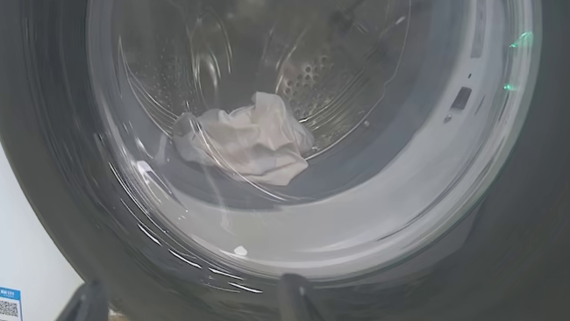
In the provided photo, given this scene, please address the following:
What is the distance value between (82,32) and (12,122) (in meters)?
0.093

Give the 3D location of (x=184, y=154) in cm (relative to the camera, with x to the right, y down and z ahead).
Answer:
(-10.2, -0.6, 43.4)

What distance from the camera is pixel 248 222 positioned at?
44.0cm

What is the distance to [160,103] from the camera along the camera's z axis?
0.415 meters

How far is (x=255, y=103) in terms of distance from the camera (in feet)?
1.460

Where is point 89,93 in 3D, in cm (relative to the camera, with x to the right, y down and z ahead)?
(-16.5, -5.8, 34.9)

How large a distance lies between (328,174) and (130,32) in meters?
0.232

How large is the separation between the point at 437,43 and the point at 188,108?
227mm

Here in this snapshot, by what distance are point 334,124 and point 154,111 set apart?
0.583 ft

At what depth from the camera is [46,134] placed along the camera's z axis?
1.089 ft

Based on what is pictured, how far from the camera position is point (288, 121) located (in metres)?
0.452

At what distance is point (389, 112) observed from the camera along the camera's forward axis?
0.429 meters

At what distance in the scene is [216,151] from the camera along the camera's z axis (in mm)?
444

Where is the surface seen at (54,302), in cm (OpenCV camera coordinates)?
(-25.9, 16.0, 43.6)

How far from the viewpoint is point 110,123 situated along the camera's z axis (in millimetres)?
366

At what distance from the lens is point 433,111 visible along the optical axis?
0.426 meters

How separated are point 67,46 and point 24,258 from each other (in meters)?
0.234

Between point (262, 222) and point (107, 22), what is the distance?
0.778 ft

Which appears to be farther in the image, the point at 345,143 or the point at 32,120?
the point at 345,143
